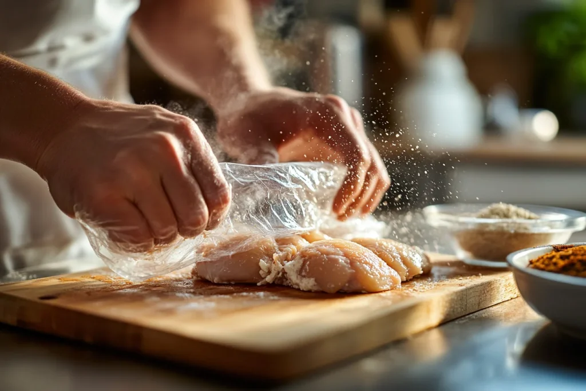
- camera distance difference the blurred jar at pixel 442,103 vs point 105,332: 113.6cm
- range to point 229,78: 97.4cm
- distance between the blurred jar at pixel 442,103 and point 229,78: 90.0cm
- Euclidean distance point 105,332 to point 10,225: 28.1cm
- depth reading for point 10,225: 91.1cm
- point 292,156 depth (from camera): 86.5cm
